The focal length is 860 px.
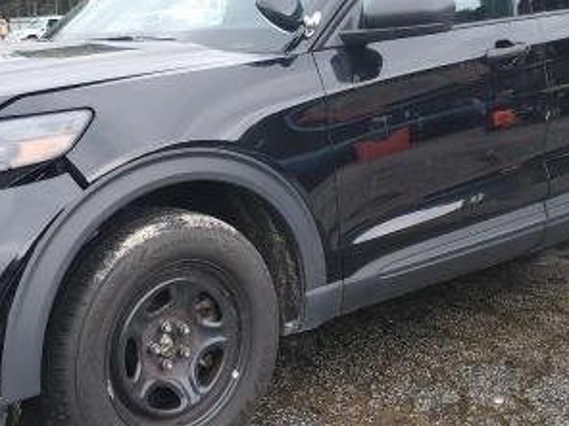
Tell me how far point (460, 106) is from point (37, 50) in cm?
150

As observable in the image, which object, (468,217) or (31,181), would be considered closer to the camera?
(31,181)

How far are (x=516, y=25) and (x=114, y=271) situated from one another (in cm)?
196

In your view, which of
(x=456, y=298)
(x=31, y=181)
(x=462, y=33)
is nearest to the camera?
(x=31, y=181)

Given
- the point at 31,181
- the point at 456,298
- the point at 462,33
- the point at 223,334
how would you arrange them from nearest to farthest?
the point at 31,181 < the point at 223,334 < the point at 462,33 < the point at 456,298

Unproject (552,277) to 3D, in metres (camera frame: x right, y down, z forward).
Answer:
(1.29, 0.31, 4.22)

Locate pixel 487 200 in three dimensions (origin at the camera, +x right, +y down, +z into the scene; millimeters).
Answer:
(750, -48, 3215)

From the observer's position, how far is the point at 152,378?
2.43 m

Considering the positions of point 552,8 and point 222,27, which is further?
point 552,8

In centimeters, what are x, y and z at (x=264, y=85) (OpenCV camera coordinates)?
(-6, -39, 260)

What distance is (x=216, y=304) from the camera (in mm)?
2546

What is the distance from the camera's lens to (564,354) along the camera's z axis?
334 cm

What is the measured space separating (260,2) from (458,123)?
0.85m

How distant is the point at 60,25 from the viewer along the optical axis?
3.70m

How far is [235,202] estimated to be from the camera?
2.67 meters

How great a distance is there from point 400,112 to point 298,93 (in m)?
0.41

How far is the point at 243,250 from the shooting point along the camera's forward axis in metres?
2.50

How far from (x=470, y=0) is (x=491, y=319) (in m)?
1.34

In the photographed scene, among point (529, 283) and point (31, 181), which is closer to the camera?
point (31, 181)

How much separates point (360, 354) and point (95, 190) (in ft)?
5.00

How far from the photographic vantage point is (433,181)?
300 centimetres

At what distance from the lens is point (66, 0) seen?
60130 mm

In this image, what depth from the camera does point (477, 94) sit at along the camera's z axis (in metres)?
3.12
